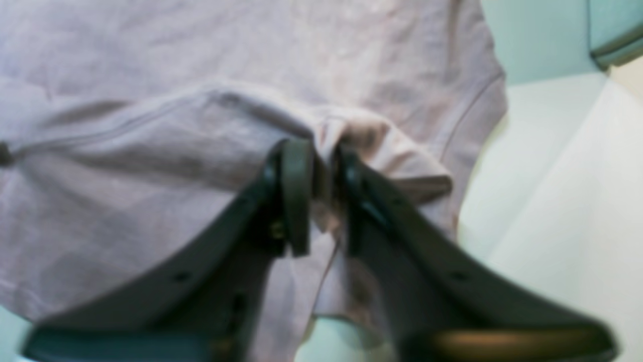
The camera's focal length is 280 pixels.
Operator: which is nearer, the surface at x=433, y=257 or the surface at x=80, y=261
[1] the surface at x=80, y=261
[2] the surface at x=433, y=257
Robot: 2
Operator: Relative to the surface at x=408, y=221, how far back does the surface at x=473, y=85 sit?
[1] 9.9 centimeters
[2] 6.4 centimeters
Robot: 1
Operator: If I'm looking through this camera, how far away is the surface at x=344, y=21?
[1] 2.2 centimeters
[2] 4.4 centimeters
[3] 8.7 centimeters
[4] 17.4 centimeters
Robot: 4
